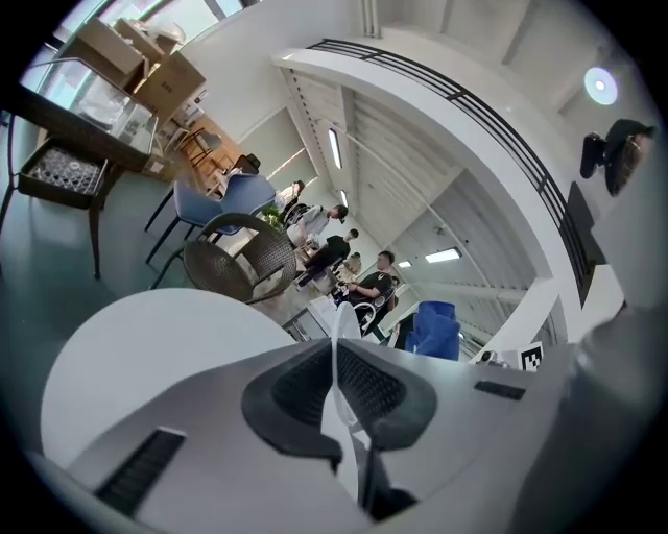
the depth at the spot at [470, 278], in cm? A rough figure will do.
Somewhere near 259 centimeters.

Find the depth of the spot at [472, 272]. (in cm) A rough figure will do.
242 centimeters, roughly.

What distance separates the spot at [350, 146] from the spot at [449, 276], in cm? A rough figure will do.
Around 378 centimeters, point to point.

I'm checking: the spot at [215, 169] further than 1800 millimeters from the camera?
Yep.

